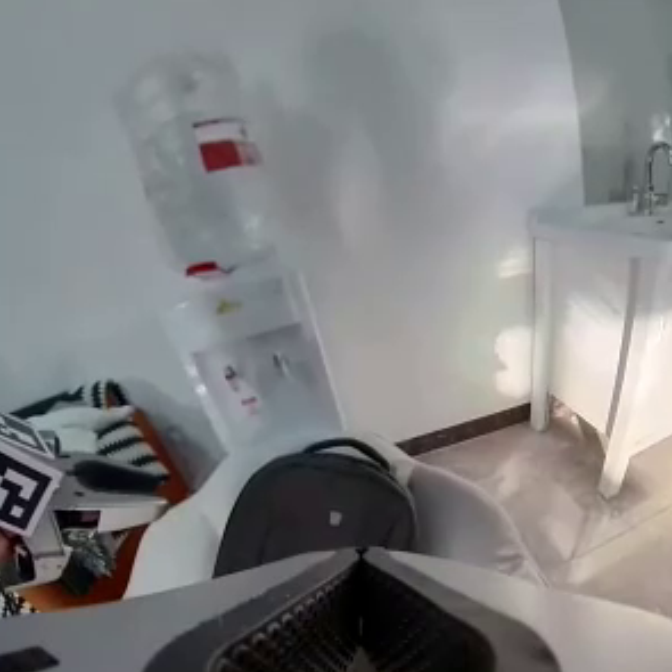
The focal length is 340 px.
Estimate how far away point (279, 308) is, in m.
0.676
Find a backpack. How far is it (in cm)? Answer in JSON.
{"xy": [315, 500], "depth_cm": 53.9}
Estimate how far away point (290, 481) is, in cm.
54.5
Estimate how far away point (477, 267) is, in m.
1.015
